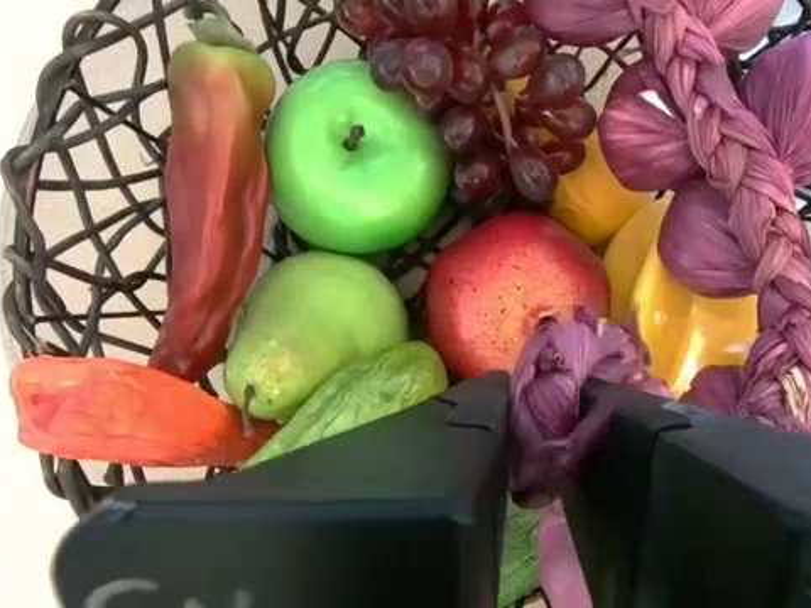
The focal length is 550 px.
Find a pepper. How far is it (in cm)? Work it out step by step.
Position in the image: (222, 83)
Opposite edges: (166, 195), (267, 202)
Size in pixels = √((267 − 166)² + (202 − 195)²) = 101 px
True size ≈ 3.4 cm
Depth = focal length × true size / size in pixels = 550 × 3.4 / 101 = 18.5 cm
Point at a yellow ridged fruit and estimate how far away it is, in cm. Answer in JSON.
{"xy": [698, 330], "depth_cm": 21.5}
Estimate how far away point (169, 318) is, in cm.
19.2
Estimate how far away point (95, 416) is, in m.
0.149
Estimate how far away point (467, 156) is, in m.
0.209
